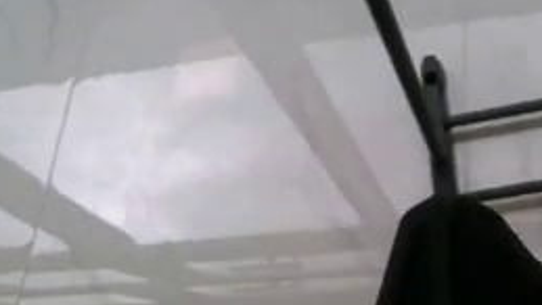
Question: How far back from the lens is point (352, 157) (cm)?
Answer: About 112.5 cm

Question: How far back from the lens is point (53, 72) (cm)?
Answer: About 147.1 cm

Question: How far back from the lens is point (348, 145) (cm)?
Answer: About 114.0 cm

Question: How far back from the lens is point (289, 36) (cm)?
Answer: About 130.5 cm

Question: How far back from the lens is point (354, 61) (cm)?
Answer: About 122.2 cm

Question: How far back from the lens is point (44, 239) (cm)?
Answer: About 126.1 cm

